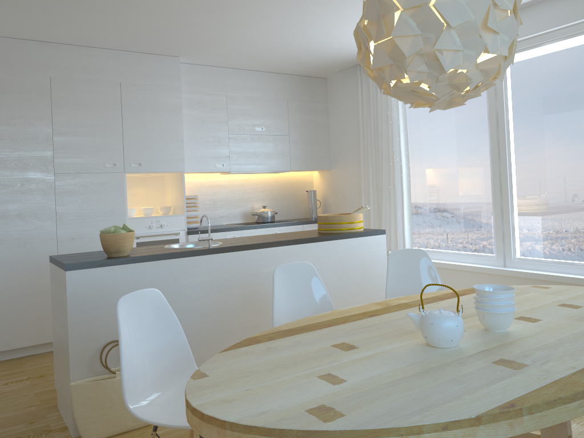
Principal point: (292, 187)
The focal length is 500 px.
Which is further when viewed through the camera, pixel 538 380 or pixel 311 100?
pixel 311 100

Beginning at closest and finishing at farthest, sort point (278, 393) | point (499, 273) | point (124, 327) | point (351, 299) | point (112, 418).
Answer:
point (278, 393) → point (124, 327) → point (112, 418) → point (351, 299) → point (499, 273)

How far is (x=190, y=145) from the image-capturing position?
532cm

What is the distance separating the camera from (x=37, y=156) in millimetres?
4335

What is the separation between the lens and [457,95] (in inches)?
75.7

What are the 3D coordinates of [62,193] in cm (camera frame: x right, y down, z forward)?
(-202, 5, 443)

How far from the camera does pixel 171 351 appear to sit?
7.17ft

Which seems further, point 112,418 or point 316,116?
point 316,116

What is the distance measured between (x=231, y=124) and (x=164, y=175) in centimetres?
93

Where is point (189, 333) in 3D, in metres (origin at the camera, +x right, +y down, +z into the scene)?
(-0.64, 0.91, 3.15)

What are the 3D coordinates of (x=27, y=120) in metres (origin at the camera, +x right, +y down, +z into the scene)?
(-2.26, -0.57, 4.30)

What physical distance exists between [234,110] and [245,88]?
300 millimetres

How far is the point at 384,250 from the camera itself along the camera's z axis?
4.07 metres

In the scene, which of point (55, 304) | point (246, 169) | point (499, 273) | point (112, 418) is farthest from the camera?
point (246, 169)

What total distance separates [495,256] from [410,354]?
3.17m

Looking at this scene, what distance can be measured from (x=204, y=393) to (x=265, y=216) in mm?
4503

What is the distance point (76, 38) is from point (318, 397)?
13.2ft

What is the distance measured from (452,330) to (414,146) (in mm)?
3772

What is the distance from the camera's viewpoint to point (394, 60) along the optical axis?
73.1 inches

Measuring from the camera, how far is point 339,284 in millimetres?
3811

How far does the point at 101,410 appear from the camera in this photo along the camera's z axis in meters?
2.71

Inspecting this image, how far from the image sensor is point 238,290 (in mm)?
3345

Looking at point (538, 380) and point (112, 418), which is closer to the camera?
point (538, 380)
